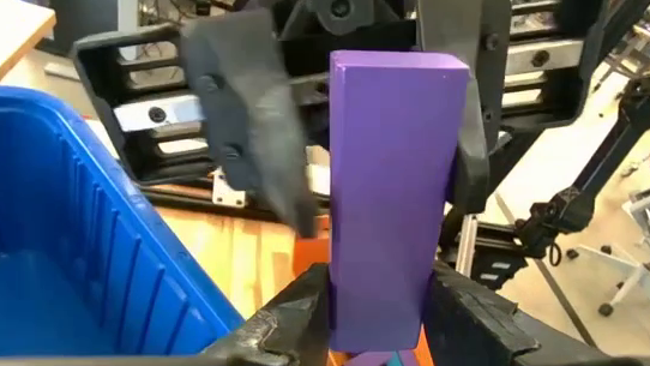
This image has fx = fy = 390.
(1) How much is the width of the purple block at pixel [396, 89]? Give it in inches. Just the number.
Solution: 1.0
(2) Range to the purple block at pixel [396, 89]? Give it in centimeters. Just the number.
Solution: 7.5
